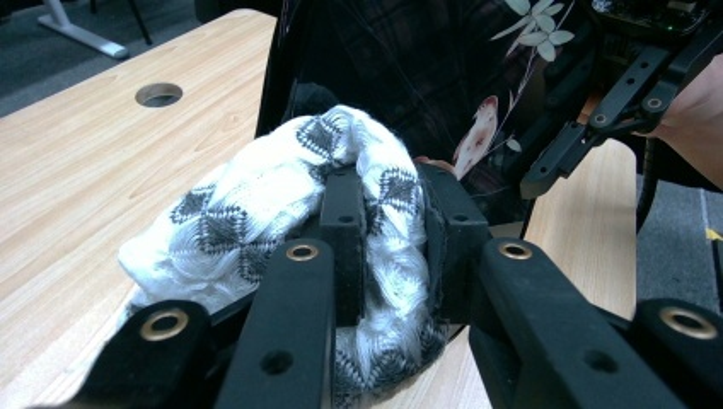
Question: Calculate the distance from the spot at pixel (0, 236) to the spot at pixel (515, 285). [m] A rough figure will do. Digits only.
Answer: 0.37

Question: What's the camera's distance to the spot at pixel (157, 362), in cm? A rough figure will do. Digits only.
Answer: 5

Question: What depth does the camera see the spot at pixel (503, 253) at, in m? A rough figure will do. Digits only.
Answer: 0.07

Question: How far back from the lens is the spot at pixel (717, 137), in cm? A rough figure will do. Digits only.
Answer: 25

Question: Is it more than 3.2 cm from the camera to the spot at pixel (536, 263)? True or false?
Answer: True

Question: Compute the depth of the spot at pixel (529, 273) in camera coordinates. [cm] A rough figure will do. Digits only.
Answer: 7

